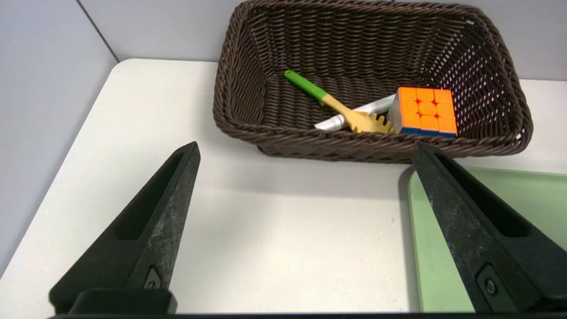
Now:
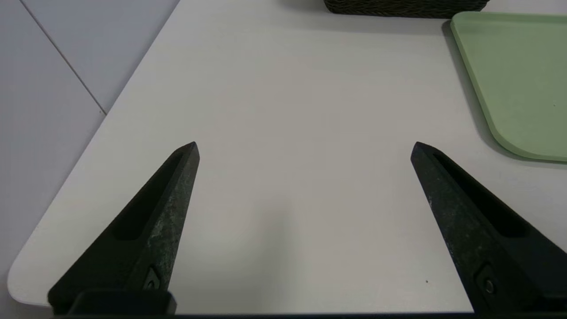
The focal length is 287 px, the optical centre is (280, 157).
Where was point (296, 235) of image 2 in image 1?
out of view
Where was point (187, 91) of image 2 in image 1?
hidden
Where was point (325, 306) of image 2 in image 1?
out of view
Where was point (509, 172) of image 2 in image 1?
out of view
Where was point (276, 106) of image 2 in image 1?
out of view
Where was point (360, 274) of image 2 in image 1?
out of view
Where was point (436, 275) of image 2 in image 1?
out of view
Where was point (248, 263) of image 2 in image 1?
out of view
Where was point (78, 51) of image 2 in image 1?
out of view
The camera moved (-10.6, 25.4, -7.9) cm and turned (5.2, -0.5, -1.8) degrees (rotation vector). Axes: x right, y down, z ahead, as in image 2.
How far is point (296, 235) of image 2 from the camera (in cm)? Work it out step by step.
Same point in image 1: out of view, so can't triangulate
Depth by eye ≈ 25.4 cm
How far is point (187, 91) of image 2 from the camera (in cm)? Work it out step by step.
Same point in image 1: hidden, so can't triangulate
Depth by eye ≈ 36.1 cm
